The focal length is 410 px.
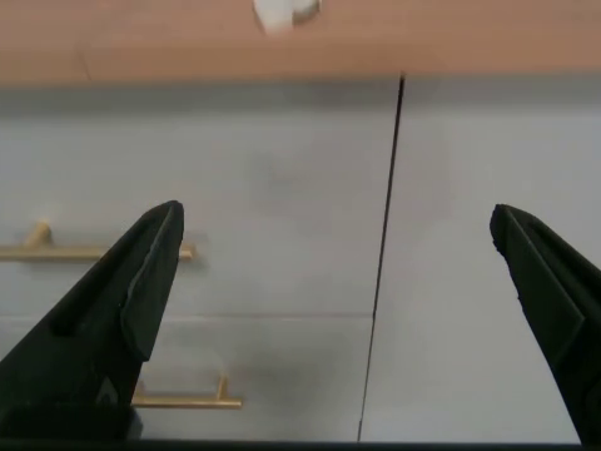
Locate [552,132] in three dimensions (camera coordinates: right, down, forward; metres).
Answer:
(0.167, -0.062, 0.266)

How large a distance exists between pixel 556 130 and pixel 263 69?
7.78 inches

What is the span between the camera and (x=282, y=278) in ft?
1.256

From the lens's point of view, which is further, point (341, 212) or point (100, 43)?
point (341, 212)

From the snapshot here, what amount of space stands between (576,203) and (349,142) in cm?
19.0

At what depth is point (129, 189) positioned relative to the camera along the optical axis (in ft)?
0.985

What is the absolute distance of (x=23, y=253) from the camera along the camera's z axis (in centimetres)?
31.6

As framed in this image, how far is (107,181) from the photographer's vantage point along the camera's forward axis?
0.294 m

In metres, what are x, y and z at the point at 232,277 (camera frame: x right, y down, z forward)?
(-0.063, 0.048, 0.381)

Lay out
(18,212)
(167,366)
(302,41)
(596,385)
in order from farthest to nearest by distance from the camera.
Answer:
(167,366), (18,212), (302,41), (596,385)

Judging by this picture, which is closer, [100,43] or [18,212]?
[100,43]

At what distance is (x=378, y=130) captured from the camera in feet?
0.877

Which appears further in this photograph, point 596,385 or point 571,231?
point 571,231

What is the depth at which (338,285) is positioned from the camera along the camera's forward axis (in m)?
0.388

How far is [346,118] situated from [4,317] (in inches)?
15.98

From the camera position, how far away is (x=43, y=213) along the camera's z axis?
317 millimetres

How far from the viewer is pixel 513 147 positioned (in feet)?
0.907

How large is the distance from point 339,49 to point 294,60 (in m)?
0.023

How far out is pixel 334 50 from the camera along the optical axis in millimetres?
200

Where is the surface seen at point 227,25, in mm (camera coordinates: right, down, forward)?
(-37, -101, 207)

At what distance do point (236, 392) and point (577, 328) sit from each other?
1.773 feet

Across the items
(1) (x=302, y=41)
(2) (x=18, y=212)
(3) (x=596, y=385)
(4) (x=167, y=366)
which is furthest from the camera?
(4) (x=167, y=366)

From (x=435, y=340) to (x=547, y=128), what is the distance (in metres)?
0.262
